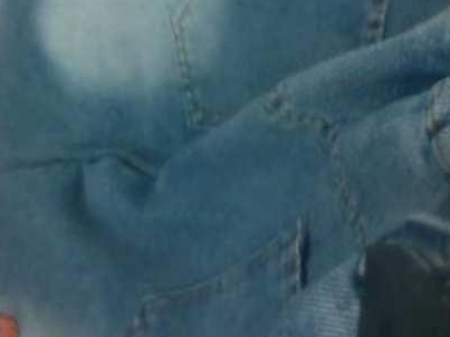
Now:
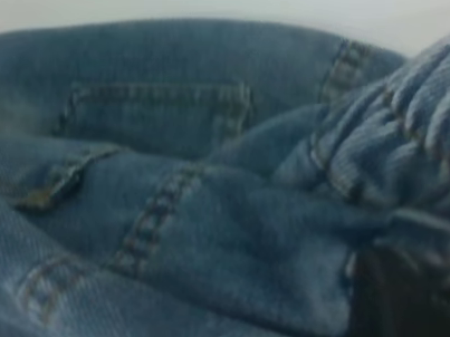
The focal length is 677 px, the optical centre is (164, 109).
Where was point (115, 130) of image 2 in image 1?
out of view
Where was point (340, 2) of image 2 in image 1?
out of view
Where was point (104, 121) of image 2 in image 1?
out of view
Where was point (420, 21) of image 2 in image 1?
out of view
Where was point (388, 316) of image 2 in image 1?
on the gripper
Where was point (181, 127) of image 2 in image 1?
out of view
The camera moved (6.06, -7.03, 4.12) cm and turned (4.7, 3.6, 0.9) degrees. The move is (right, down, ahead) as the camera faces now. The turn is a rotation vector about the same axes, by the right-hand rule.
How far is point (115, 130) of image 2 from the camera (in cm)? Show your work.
Match in image 1: out of view, so can't triangulate
Depth by eye ≈ 35.0 cm
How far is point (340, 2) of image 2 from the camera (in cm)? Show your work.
Match in image 1: out of view, so can't triangulate
Depth by eye ≈ 30.7 cm
